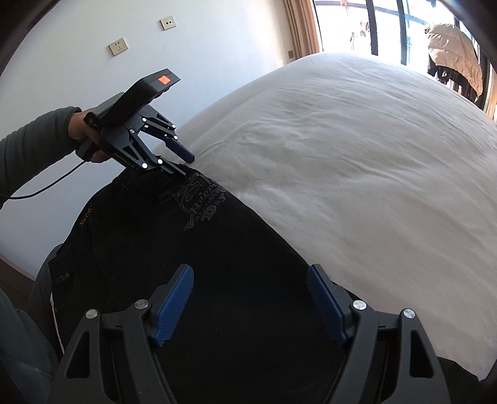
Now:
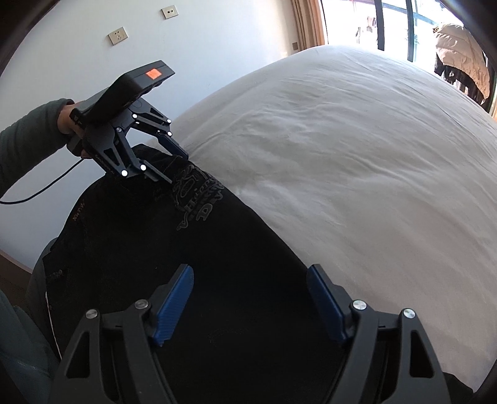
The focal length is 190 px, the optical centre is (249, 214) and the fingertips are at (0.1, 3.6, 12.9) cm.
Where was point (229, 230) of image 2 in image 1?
[232, 230]
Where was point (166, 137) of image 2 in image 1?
[173, 140]
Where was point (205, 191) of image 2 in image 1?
[209, 194]
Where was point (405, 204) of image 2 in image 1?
[402, 205]
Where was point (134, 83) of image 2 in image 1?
[150, 87]
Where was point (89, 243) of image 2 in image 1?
[97, 246]
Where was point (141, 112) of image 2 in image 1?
[149, 116]
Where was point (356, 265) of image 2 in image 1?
[355, 263]
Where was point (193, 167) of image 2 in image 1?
[198, 174]
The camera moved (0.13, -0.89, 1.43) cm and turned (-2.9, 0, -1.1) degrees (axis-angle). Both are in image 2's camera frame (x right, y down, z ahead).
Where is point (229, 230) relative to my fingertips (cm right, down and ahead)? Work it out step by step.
Same point in image 1: (232, 230)
Lens distortion: small
Corrected for the turn = (232, 230) rotated by (2.9, 0, 1.1) degrees = (232, 220)
Disparity in y = 220 - 230 = -10 px
Pixels from centre = 220 - 214 = 6 px
Depth = (focal length * move down - pixels from centre * move ahead) / disparity = (190 * (-0.89) - 6 * 1.43) / (-10) = (-169.1 - 8.58) / (-10) = -177.68 / (-10) = 17.8 cm
Right of the camera = (x - centre x) * depth / focal length = (229 - 249) * 17.8 / 190 = -1.9 cm
Down from the camera = (y - centre y) * depth / focal length = (230 - 214) * 17.8 / 190 = 1.5 cm
From the fingertips = (right, down, depth) - fingertips = (-1.9, 1.5, 17.8) - (0.1, 3.6, 12.9) = (-2.0, -2.1, 4.9) cm
Between the fingers? no
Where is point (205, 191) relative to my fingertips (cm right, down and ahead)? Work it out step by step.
Same point in image 1: (209, 194)
Lens distortion: small
Corrected for the turn = (209, 194) rotated by (2.9, 0, 1.1) degrees = (209, 183)
Disparity in y = 183 - 191 = -8 px, too small to triangulate
Depth ~ 20.4 cm
Right of the camera = (x - centre x) * depth / focal length = (205 - 249) * 20.4 / 190 = -4.7 cm
Down from the camera = (y - centre y) * depth / focal length = (191 - 214) * 20.4 / 190 = -2.5 cm
From the fingertips = (right, down, depth) - fingertips = (-4.7, -2.5, 20.4) - (0.1, 3.6, 12.9) = (-4.8, -6.1, 7.5) cm
Between the fingers? no
